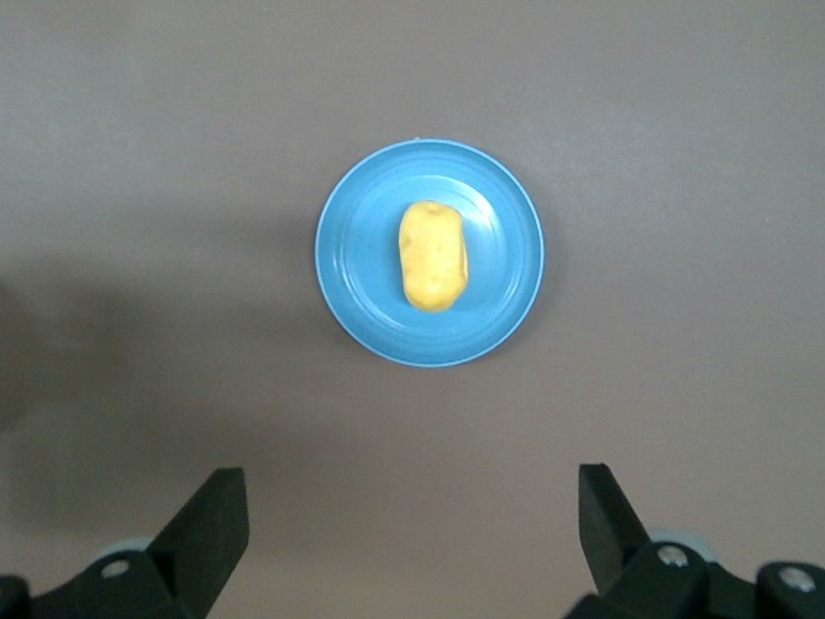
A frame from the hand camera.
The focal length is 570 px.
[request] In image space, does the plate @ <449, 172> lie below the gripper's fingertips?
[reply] no
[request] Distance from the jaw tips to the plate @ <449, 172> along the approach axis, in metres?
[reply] 0.340 metres
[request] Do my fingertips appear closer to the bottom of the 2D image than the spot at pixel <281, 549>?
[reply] no
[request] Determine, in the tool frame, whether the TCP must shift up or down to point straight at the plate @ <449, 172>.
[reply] up
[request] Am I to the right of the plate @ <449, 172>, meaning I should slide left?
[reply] no
